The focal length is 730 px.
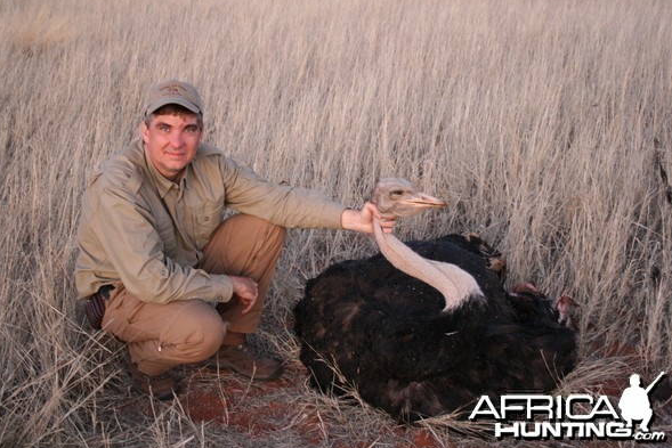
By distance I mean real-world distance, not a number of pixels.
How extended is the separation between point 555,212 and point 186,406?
294 centimetres

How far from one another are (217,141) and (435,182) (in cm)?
190

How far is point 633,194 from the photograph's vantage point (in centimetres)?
513

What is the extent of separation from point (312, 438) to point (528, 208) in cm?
243

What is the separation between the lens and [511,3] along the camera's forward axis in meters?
11.2

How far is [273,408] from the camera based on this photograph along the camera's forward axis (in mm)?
3677

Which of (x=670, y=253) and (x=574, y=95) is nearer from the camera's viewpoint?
(x=670, y=253)

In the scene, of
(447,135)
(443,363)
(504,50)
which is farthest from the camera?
(504,50)

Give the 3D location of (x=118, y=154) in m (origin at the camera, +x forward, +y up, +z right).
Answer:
(3.55, 0.34, -1.06)

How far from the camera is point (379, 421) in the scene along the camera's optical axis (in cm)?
349

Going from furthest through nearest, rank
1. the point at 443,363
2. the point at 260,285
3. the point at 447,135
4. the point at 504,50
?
the point at 504,50
the point at 447,135
the point at 260,285
the point at 443,363

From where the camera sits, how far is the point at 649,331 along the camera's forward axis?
13.0ft

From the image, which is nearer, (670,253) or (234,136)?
(670,253)

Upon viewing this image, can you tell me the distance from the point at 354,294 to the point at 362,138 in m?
2.62

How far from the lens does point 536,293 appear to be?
4.27 meters

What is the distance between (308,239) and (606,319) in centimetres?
193

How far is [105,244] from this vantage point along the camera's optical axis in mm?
3380

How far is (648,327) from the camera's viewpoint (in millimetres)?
4129

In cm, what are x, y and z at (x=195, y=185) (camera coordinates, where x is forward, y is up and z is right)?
(380, 20, -73)

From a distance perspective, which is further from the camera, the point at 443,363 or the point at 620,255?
the point at 620,255

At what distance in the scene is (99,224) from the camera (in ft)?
11.2

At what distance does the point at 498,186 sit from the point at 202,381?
2726mm

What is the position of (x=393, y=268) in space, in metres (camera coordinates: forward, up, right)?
(3.89, -0.24, 0.30)
